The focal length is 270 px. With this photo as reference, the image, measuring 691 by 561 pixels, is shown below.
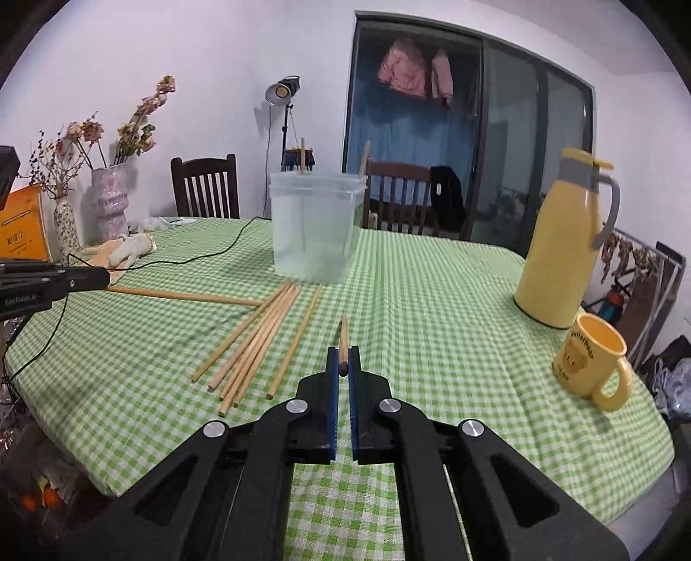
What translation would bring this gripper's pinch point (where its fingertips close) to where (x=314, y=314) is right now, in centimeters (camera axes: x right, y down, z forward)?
(-4.0, 0.2, 23.2)

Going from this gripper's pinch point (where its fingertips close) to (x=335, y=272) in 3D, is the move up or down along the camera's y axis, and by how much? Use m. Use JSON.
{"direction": "up", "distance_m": 0.059}

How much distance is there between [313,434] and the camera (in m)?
0.07

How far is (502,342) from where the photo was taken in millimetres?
322

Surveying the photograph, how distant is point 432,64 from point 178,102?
251.0 cm

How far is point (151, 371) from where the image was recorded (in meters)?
0.22

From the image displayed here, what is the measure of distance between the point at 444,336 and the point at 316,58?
214.4 centimetres

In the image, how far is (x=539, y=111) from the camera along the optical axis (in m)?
1.45

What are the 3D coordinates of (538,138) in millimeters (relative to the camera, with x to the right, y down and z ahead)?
(1682, -1274, 1564)

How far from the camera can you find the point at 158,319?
307 millimetres

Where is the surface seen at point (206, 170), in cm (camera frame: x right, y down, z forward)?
(-58.0, -48.9, 94.1)

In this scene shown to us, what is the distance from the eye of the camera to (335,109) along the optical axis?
168.6cm

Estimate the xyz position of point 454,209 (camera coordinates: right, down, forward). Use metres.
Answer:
(0.512, -0.356, 1.122)

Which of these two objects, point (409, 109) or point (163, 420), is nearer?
point (163, 420)

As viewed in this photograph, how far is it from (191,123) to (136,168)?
41.0 cm

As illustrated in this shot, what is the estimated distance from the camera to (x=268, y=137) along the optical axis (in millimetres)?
1663

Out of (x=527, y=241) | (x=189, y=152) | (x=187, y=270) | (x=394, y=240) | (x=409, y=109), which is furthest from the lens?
(x=409, y=109)

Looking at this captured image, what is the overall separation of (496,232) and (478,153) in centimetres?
75.8

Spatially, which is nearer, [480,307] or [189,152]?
[480,307]

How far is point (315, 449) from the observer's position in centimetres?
6.6

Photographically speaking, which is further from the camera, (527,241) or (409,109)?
(409,109)

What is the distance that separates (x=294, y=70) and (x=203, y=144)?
3.371 ft

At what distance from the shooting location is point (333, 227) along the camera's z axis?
40.4 cm

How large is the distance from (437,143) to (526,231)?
1523 mm

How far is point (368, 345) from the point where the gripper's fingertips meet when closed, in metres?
0.18

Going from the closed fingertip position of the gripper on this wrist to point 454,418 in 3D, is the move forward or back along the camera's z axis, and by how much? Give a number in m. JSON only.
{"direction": "forward", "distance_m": 0.086}

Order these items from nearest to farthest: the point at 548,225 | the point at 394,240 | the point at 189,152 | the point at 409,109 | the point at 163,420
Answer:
the point at 163,420, the point at 548,225, the point at 394,240, the point at 189,152, the point at 409,109
